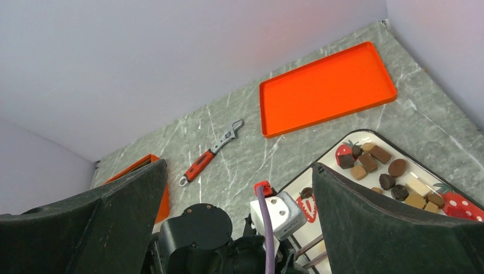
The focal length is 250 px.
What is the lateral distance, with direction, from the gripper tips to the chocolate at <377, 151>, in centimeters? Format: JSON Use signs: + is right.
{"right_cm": 25.9}

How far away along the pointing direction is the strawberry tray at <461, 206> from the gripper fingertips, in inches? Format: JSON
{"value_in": 3.2}

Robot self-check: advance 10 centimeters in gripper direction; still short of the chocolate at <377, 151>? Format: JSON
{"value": true}

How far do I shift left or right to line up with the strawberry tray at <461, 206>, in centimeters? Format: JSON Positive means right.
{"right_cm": 34.0}

